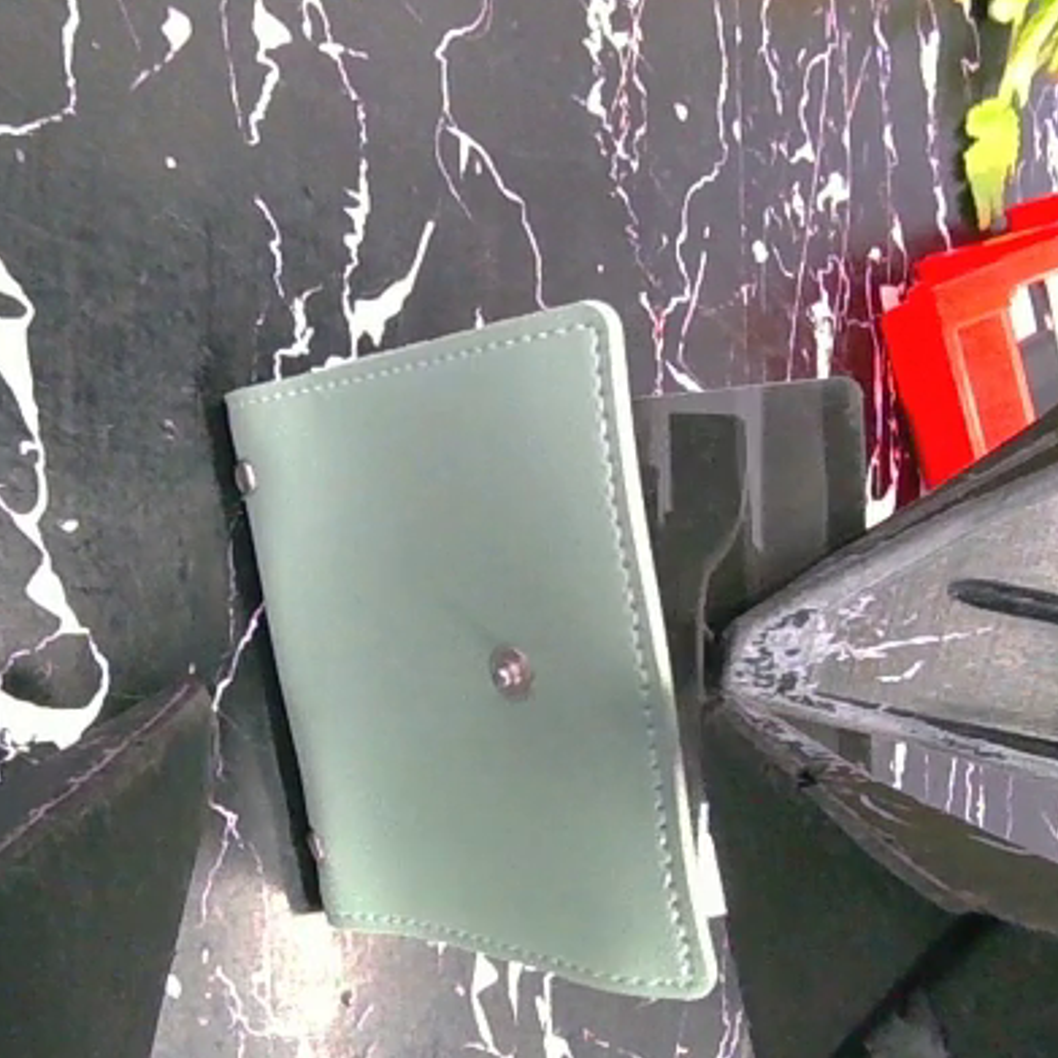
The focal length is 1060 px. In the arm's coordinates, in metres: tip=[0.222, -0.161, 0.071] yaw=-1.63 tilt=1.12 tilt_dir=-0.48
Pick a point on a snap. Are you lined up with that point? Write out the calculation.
Snap: at (512, 672)
Going straight down, the gripper lands at: (229, 701)
Offset right in the picture ~ 0.017 m
Offset up in the picture ~ 0.006 m
Picture right, in the arm's axes = (cos(yaw), sin(yaw)) = (cos(-1.63), sin(-1.63)) = (-0.059, -0.998)
Picture up, in the arm's axes = (-sin(yaw), cos(yaw)) = (0.998, -0.059)
Move = offset right * picture right + offset up * picture up = 0.017 * (-0.059, -0.998) + 0.006 * (0.998, -0.059) = (0.005, -0.017) m
New position = tip + move = (0.222, -0.161) + (0.005, -0.017) = (0.227, -0.178) m
Distance to move = sqrt(0.005**2 + (-0.017)**2) = 0.018 m
Lined up (within 0.02 m)? 0.018 < 0.02, so yes
